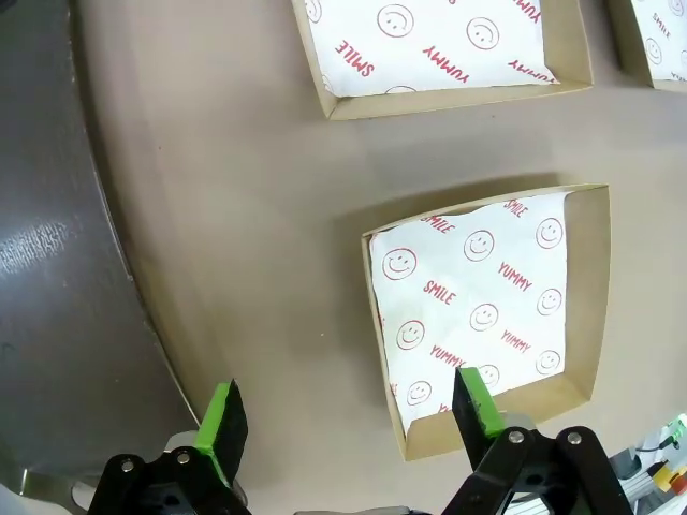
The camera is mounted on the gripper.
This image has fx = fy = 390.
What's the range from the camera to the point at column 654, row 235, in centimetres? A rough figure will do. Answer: Somewhere near 20 centimetres.
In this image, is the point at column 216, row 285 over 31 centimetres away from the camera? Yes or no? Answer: no
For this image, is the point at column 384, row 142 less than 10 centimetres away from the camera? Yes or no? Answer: no
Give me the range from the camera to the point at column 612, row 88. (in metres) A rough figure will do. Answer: The point at column 612, row 88 sits about 0.17 metres away.
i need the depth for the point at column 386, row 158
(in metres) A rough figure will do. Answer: The camera is 0.18 metres from the point at column 386, row 158.
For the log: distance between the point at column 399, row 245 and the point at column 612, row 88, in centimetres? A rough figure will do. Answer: approx 16 centimetres
